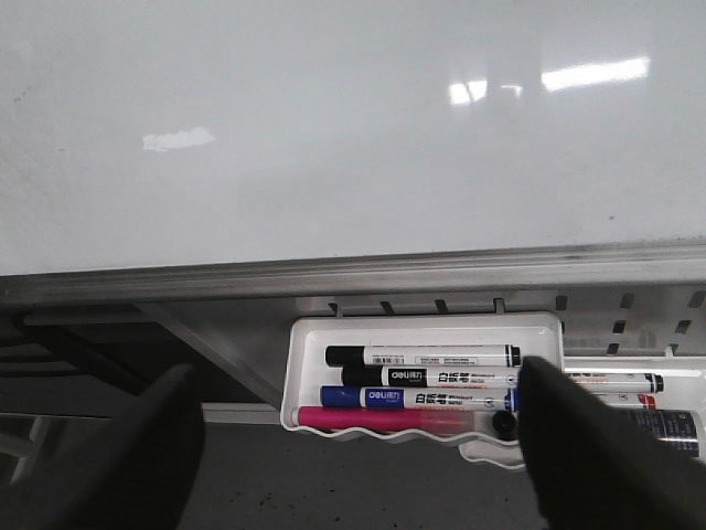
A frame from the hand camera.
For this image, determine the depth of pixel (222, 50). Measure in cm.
24.8
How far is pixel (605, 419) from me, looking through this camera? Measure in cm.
8.5
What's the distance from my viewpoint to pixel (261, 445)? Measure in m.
1.144
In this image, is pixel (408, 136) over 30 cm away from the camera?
No.
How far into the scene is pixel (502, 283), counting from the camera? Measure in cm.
24.6
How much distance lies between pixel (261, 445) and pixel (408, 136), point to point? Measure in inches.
40.9
